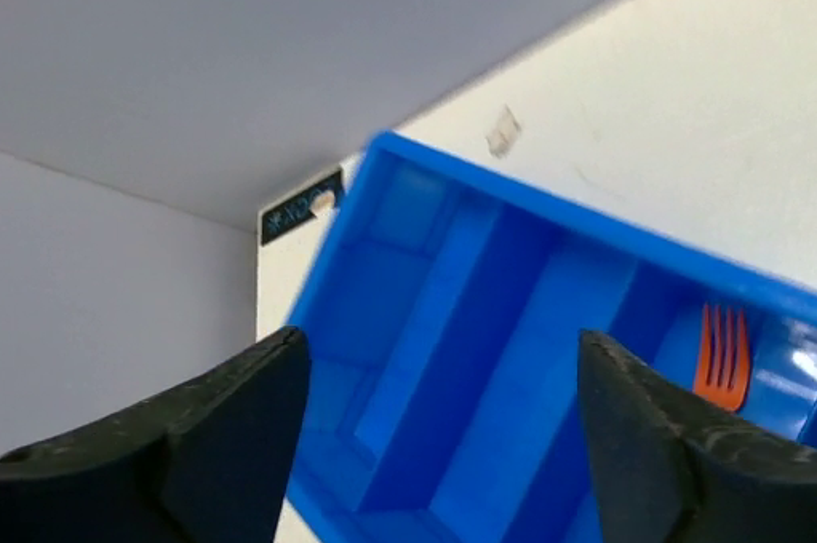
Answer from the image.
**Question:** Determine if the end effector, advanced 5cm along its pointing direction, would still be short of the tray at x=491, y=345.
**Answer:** yes

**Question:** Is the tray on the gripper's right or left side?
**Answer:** The tray lies to the gripper's right.

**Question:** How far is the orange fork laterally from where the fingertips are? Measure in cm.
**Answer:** Measured left/right from the fingertips, the orange fork sits 12.2cm right.

